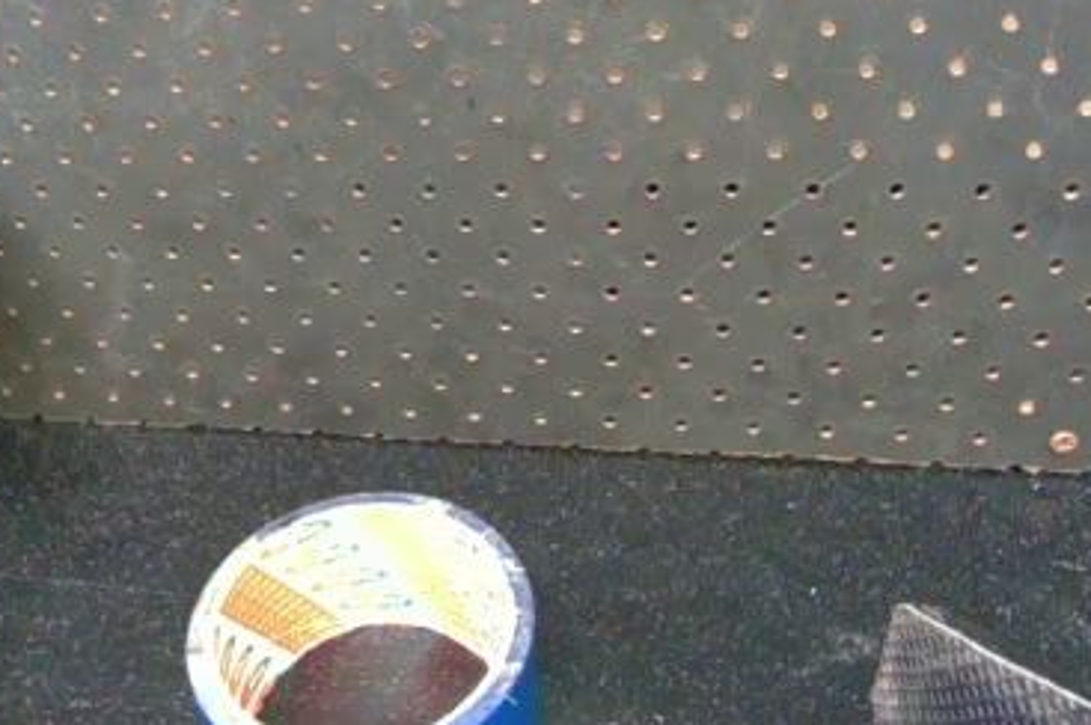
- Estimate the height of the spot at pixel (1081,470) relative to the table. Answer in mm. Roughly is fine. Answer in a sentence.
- It's 0 millimeters up.
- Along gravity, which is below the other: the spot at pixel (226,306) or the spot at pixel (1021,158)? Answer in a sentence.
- The spot at pixel (226,306) is lower.
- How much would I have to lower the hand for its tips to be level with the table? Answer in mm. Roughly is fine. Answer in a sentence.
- The tips are 161 millimeters up.
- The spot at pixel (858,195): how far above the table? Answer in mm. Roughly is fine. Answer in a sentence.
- Its height is 103 millimeters.
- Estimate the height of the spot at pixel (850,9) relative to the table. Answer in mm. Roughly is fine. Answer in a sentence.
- It's 162 millimeters up.
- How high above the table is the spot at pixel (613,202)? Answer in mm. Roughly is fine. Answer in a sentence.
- It's 100 millimeters up.
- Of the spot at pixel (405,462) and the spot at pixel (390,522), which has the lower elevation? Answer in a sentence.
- The spot at pixel (405,462) is lower.
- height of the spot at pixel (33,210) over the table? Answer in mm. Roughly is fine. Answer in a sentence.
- It's 96 millimeters up.
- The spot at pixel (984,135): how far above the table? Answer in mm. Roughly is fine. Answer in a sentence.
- Its height is 123 millimeters.
